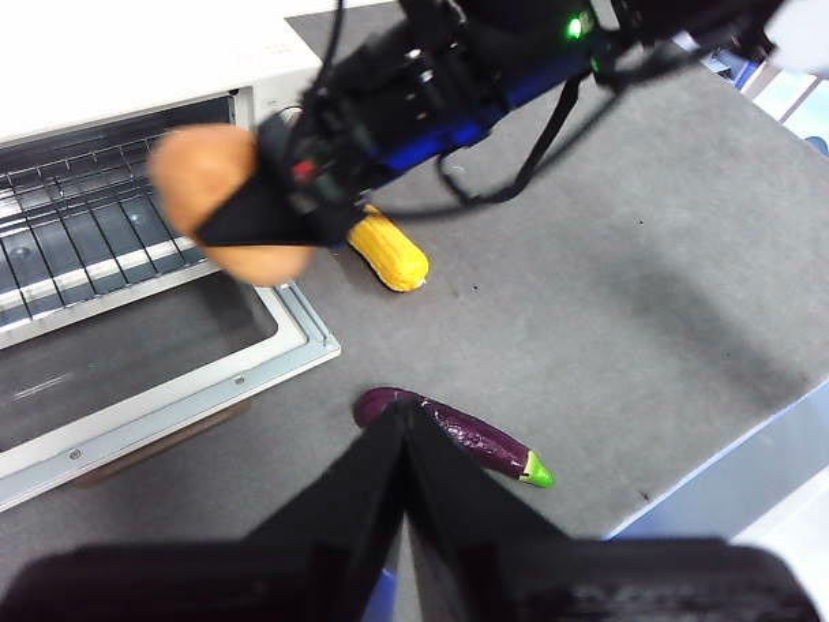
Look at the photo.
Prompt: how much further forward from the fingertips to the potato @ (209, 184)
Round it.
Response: 22 cm

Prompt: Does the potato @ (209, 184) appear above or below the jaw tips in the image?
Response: above

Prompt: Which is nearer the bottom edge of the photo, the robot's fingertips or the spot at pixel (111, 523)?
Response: the spot at pixel (111, 523)

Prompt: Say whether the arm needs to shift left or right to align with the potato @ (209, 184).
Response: left

